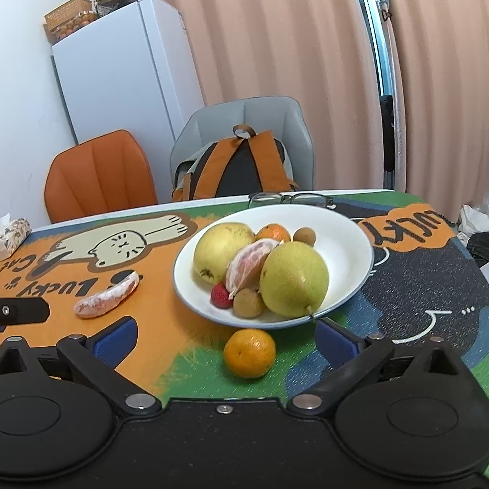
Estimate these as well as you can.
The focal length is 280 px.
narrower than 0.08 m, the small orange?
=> yes
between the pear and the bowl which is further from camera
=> the bowl
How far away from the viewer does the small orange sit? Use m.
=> 0.195 m
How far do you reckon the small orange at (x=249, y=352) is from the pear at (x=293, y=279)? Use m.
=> 0.065 m
